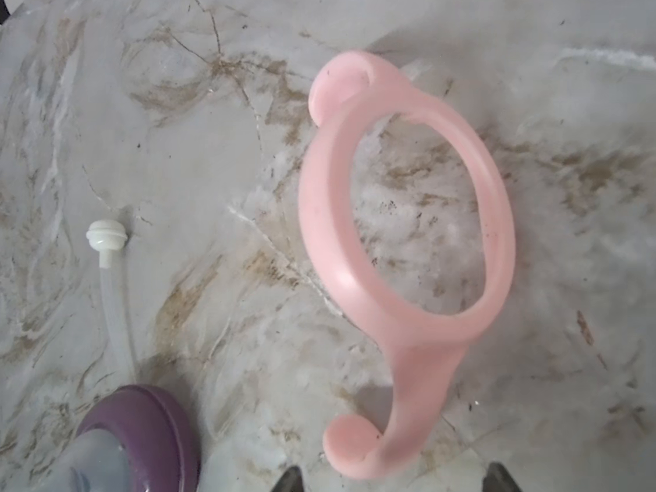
quick q: pixel (71, 13) farther from cam than the pink two-handled collar at (404, 206)? Yes.
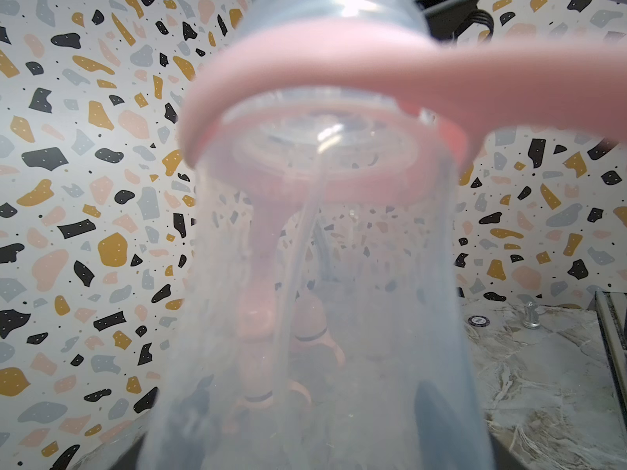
quick q: pixel (142, 103) farther from cam than pixel (14, 108)? Yes.
